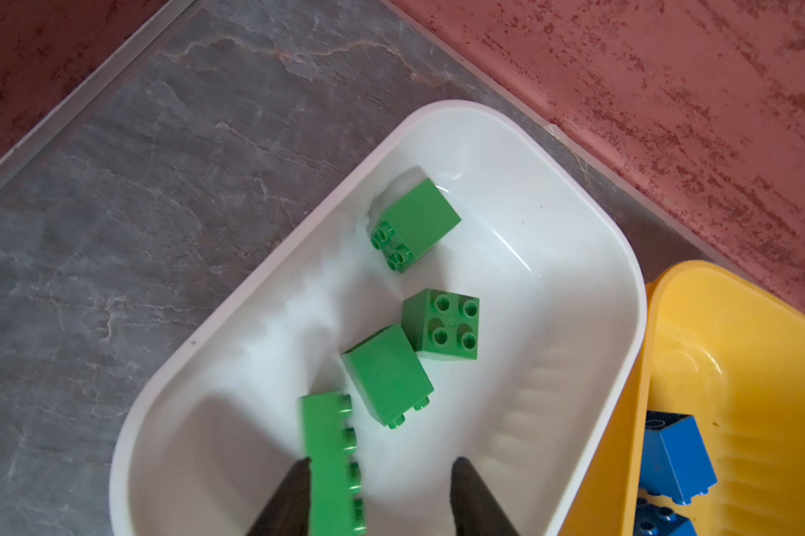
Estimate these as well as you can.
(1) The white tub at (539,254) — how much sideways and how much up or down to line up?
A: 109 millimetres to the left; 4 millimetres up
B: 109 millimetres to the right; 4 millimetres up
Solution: B
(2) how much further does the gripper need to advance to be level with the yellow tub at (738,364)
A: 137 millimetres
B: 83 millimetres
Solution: A
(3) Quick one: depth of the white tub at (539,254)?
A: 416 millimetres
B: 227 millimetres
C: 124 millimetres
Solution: B
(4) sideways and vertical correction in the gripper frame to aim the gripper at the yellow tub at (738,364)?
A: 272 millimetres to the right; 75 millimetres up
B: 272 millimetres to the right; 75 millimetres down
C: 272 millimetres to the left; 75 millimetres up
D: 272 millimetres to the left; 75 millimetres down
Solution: B
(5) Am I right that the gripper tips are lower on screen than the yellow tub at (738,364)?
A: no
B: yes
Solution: B
